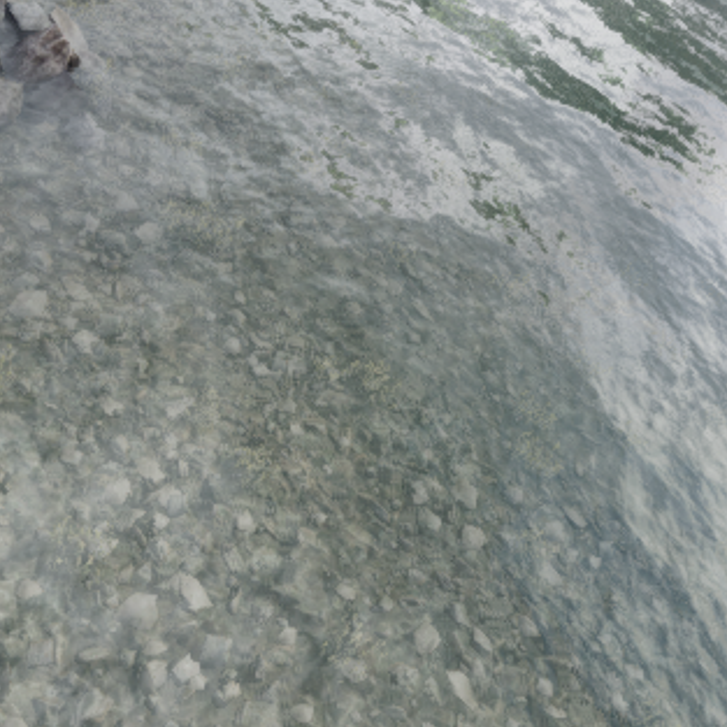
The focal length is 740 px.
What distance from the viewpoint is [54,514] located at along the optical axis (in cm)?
438

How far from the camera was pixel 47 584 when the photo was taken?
13.5 feet

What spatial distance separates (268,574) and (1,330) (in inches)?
99.1

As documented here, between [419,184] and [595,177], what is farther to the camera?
[595,177]

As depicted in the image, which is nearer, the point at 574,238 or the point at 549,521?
the point at 549,521

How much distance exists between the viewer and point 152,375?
5.40 meters

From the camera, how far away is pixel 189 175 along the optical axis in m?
7.05

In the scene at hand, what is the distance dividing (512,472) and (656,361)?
3159mm

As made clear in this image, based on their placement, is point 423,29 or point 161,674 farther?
point 423,29

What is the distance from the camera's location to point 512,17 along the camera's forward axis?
599 inches

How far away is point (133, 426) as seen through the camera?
5051 mm

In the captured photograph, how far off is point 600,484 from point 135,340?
4361 millimetres

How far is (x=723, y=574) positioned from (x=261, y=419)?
4420mm

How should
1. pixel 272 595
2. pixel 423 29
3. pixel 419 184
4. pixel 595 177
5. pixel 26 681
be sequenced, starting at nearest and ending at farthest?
1. pixel 26 681
2. pixel 272 595
3. pixel 419 184
4. pixel 595 177
5. pixel 423 29

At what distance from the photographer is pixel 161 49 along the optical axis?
822cm

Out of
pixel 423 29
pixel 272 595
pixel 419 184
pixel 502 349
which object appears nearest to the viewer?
pixel 272 595

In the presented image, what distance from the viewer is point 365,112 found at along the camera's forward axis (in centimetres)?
974

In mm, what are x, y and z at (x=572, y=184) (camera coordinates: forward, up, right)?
(11214, 2605, 2950)

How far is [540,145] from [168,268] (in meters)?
7.24

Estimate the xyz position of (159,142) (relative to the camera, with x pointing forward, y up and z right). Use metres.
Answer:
(7.19, 2.21, -2.06)

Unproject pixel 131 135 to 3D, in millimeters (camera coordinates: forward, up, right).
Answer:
(7036, 2240, -2302)

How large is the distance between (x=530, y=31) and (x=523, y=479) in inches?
457

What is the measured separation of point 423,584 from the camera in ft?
17.9
